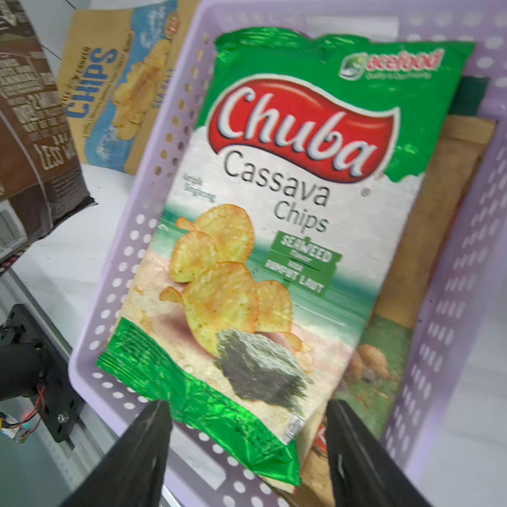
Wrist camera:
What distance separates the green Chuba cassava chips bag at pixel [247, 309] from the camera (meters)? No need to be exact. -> I'd estimate 0.20 m.
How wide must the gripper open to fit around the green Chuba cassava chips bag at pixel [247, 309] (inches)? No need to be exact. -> My estimate is 7 in.
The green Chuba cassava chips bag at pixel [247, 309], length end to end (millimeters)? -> Best guess, 272 mm.
